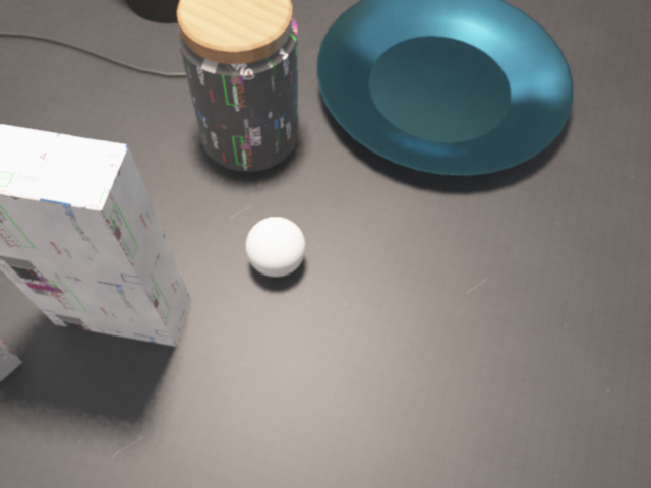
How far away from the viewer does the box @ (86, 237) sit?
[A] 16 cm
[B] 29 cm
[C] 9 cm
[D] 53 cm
B
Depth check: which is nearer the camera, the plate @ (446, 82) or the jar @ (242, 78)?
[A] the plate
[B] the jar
B
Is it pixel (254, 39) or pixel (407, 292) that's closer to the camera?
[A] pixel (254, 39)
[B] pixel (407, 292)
A
